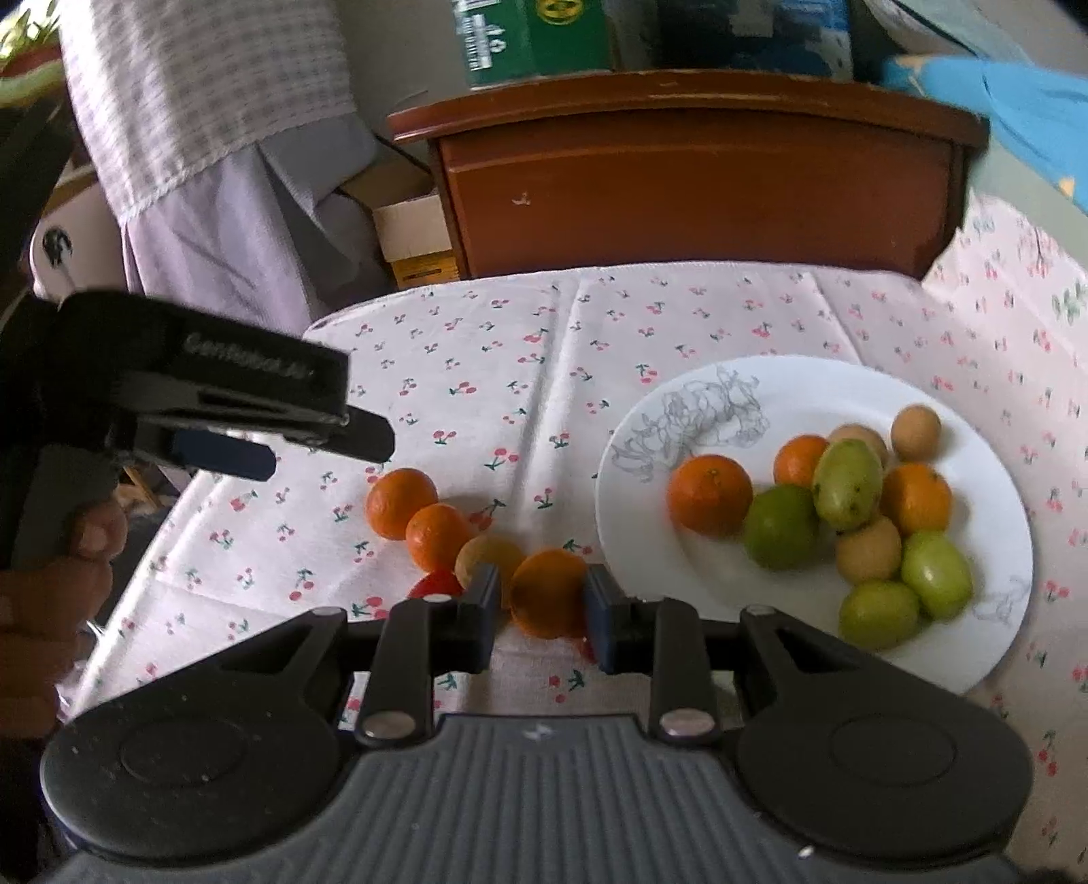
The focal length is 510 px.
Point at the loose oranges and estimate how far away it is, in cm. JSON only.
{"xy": [419, 517], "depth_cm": 19.6}
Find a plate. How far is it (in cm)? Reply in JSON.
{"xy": [687, 565], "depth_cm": 17.7}
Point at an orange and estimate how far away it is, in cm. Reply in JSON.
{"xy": [548, 590], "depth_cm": 13.5}
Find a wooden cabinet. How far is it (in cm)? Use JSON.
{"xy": [701, 198], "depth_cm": 33.8}
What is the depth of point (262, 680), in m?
0.060
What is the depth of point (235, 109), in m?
0.384
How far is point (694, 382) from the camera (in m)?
0.249
